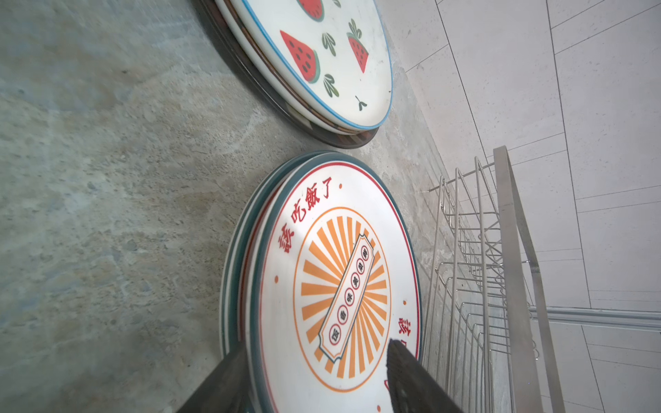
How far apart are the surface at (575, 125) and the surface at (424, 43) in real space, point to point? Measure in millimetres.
304 mm
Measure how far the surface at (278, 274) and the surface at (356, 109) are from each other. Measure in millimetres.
154 mm
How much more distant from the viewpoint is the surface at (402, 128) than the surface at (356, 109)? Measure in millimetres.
162 mm
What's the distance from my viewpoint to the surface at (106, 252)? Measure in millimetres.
97 mm
